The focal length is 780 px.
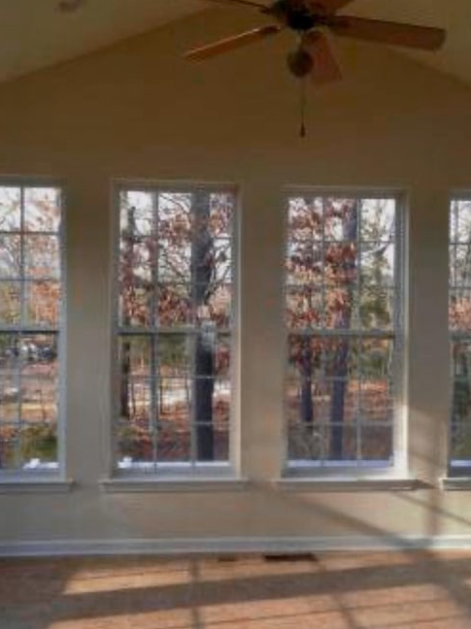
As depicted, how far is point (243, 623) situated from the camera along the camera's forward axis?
382cm

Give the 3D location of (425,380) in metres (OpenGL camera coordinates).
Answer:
(1.28, -0.45, -5.21)

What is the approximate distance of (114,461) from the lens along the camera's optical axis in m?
5.08

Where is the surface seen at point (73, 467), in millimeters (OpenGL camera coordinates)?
(-1051, -991, -5025)

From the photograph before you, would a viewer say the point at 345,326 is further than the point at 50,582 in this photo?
Yes

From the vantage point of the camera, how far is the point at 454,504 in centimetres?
520

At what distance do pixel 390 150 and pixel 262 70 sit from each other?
100 centimetres

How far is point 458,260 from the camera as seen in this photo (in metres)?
5.33

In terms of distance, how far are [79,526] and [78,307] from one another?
1.42m

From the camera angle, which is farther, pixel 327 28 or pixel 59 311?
pixel 59 311

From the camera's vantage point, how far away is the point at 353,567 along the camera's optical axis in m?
4.76

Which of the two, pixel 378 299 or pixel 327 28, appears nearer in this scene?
pixel 327 28

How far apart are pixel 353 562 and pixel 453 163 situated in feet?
8.85

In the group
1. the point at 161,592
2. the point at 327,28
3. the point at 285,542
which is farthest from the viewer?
the point at 285,542

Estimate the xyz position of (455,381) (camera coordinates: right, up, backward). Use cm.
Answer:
(150, -46, -530)

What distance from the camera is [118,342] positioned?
5.16 metres

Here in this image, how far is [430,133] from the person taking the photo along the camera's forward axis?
524 cm

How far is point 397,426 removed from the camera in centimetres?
528

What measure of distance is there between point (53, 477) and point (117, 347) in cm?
94

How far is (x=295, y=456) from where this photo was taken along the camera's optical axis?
5.27 m

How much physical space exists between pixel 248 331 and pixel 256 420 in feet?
1.95

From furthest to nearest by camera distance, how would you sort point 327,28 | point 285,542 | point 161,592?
point 285,542, point 161,592, point 327,28

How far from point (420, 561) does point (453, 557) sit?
0.25 meters
